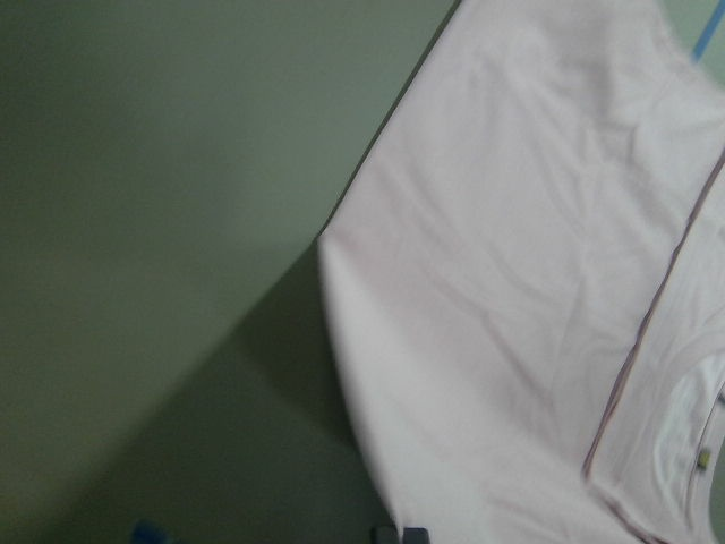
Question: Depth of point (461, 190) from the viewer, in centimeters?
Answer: ~37.6 centimeters

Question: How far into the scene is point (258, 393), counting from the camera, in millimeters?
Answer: ~310 millimeters

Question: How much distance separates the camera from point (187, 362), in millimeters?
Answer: ~300 millimeters

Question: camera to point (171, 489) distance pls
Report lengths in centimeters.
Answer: ~28.8 centimeters

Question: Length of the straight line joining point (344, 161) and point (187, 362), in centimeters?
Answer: ~16.1 centimeters

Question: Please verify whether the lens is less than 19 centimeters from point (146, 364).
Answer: no

